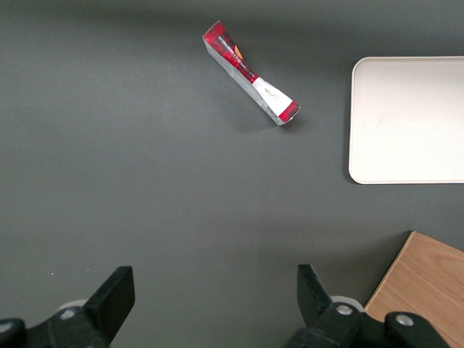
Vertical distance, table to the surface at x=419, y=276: 9 cm.
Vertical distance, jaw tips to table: 46 cm.
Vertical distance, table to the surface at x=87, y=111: 0 cm.
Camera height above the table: 62 cm.
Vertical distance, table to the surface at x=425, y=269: 9 cm.
